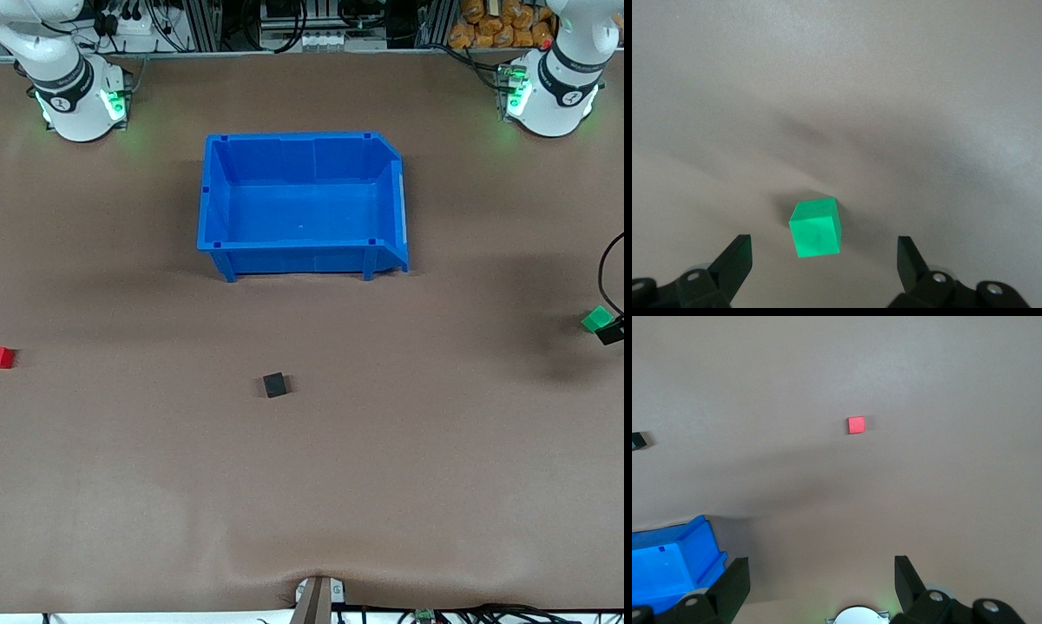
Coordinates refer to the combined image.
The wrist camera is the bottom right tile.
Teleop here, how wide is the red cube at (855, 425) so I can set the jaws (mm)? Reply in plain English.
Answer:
Width-wise, the red cube at (855, 425) comes in at 40 mm.
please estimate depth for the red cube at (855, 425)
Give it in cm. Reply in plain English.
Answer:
The range from the camera to the red cube at (855, 425) is 56.1 cm.
